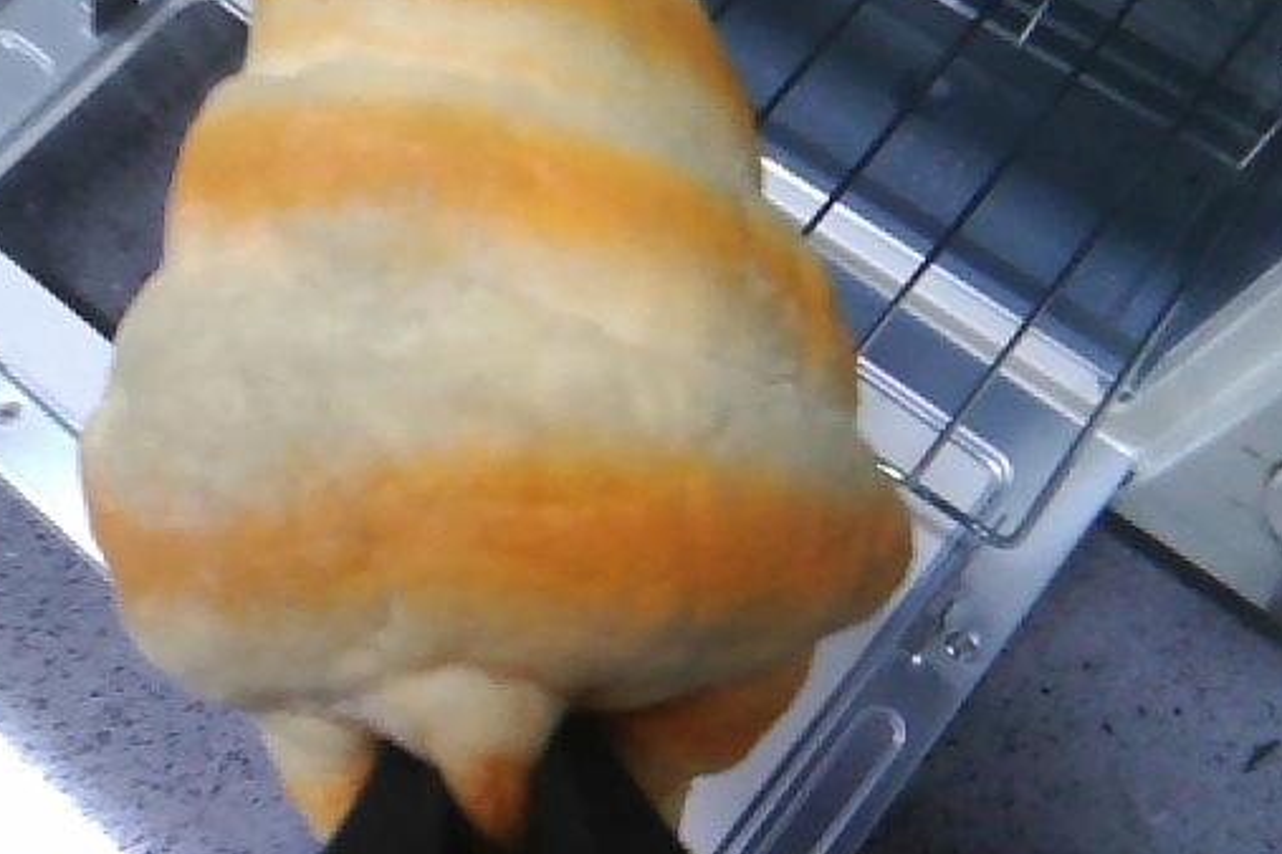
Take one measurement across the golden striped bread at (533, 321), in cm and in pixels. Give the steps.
Real size ~ 6.6 cm
Edges: (86, 469), (792, 237)
Size in the image = sqrt((792 - 86)**2 + (469 - 237)**2) = 743 px
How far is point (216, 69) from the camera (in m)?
0.358
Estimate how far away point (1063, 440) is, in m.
0.282
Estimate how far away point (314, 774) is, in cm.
10.6
